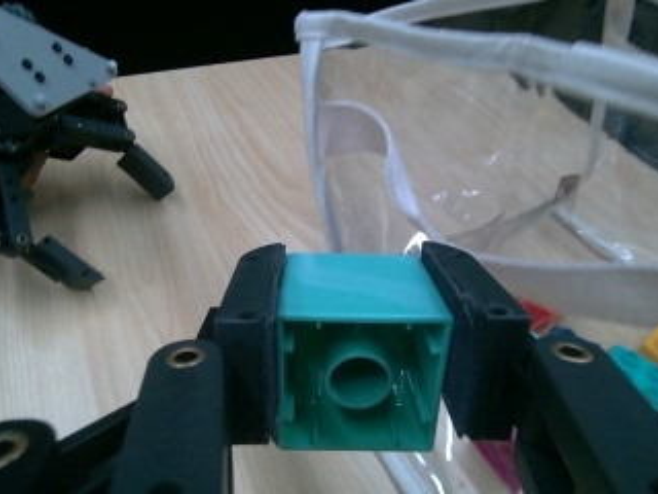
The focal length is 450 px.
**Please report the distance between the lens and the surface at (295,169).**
about 37.5 centimeters

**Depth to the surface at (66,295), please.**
about 26.7 centimeters

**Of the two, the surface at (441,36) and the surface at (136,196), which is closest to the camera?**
the surface at (441,36)

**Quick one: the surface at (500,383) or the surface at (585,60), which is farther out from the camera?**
the surface at (585,60)

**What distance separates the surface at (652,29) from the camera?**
about 21.1 centimeters

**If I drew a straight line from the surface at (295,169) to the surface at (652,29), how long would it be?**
about 24.6 centimeters

